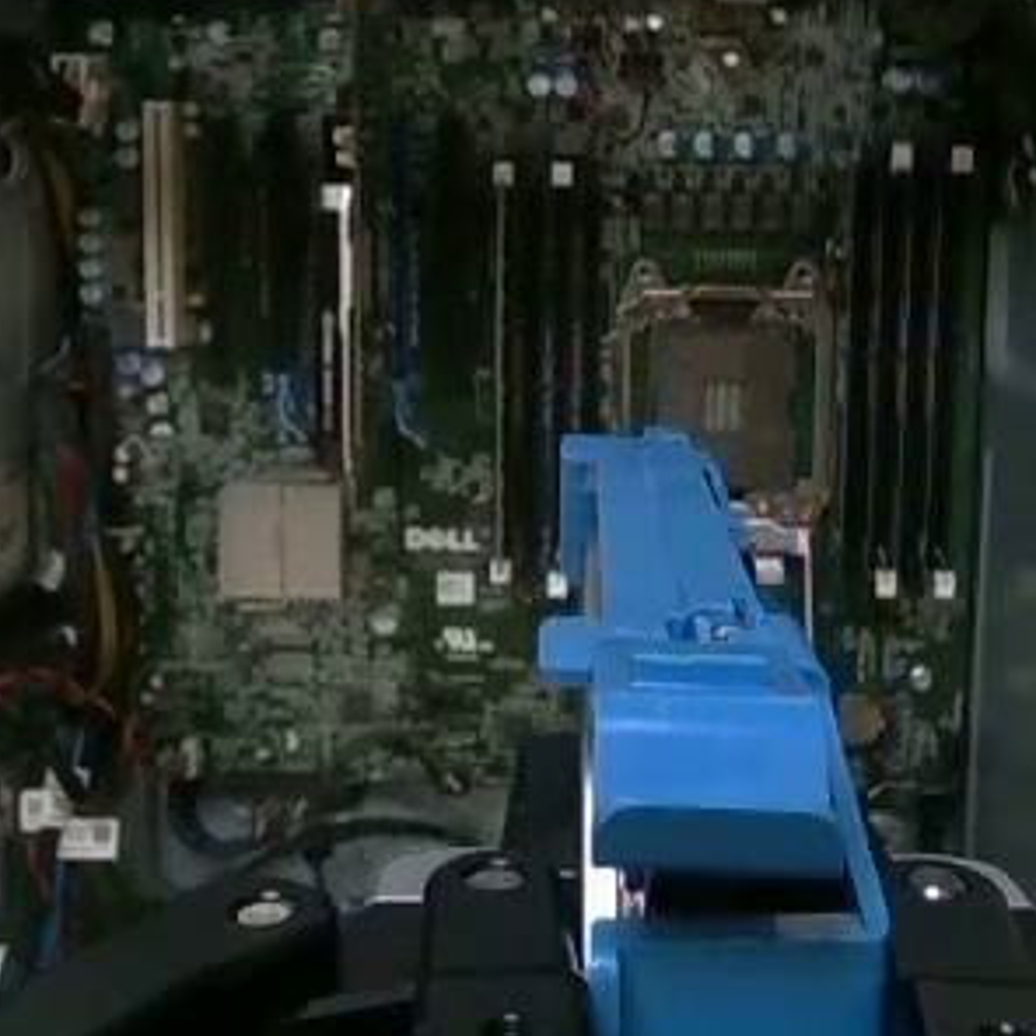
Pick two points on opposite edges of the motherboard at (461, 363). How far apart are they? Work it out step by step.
Real span ≈ 32.1 cm
Opposite edges: (78, 338), (975, 397)
Span in pixels = sqrt((975 - 78)^2 + (397 - 338)^2) = 899 px
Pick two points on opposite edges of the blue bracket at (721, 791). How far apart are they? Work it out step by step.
Real span ≈ 2.1 cm
Opposite edges: (587, 812), (843, 773)
Span in pixels = sqrt((843 - 587)^2 + (812 - 773)^2) = 259 px
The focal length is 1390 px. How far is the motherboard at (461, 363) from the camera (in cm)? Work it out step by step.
Distance = focal length * real span / span in pixels = 1390 * 32.1 / 899 = 49.6 cm
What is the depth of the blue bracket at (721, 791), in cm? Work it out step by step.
Distance = focal length * real span / span in pixels = 1390 * 2.1 / 259 = 11.3 cm
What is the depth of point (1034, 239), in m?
0.46
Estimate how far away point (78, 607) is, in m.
0.48
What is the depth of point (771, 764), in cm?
11.2
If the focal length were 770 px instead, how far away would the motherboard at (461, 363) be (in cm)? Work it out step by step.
Distance = focal length * real span / span in pixels = 770 * 32.1 / 899 = 27.5 cm
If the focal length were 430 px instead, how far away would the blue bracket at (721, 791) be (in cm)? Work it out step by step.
Distance = focal length * real span / span in pixels = 430 * 2.1 / 259 = 3.5 cm
